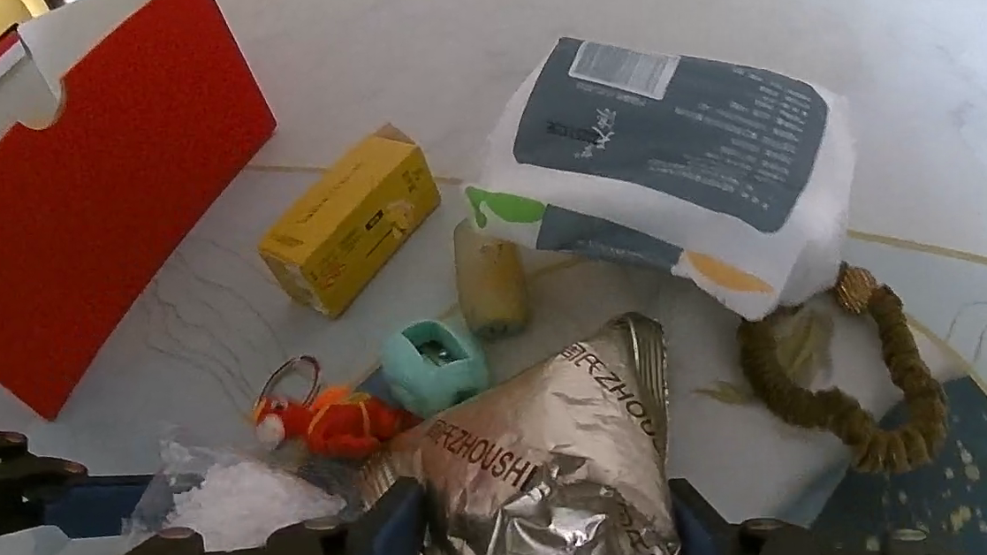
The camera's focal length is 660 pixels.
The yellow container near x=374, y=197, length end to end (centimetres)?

7.3 centimetres

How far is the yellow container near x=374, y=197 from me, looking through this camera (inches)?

9.2 inches

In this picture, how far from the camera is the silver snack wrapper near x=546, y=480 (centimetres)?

12.2 centimetres

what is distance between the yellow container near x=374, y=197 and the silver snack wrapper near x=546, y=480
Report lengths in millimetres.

149 millimetres

